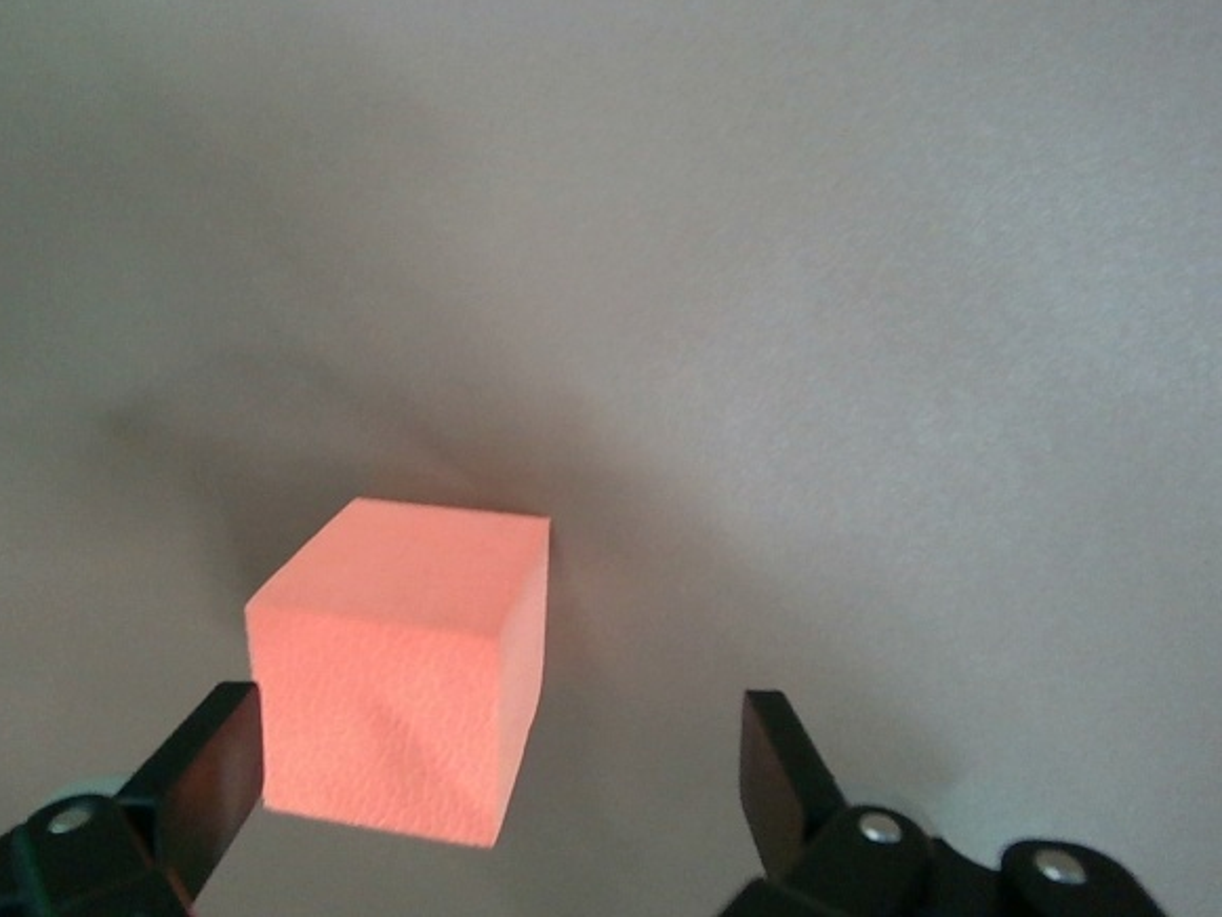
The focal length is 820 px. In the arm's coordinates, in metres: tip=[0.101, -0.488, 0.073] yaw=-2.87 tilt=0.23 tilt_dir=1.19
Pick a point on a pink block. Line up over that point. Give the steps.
Pink block: pixel (396, 634)
Going straight down, the gripper lands at: (534, 634)
Offset right in the picture ≈ -0.027 m
Offset up in the picture ≈ 0.010 m
Picture right, in the arm's axes = (cos(yaw), sin(yaw)) = (cos(-2.87), sin(-2.87)) = (-0.963, -0.268)
Picture up, in the arm's axes = (-sin(yaw), cos(yaw)) = (0.268, -0.963)
Move = offset right × picture right + offset up × picture up = -0.027 × (-0.963, -0.268) + 0.010 × (0.268, -0.963) = (0.029, -0.002) m
Target = tip + move = (0.101, -0.488) + (0.029, -0.002) = (0.130, -0.490) m
Length of the move = √(0.029² + (-0.002)²) = 0.029 m
Lined up before moving (within 0.02 m)? 0.029 ≥ 0.02, so no
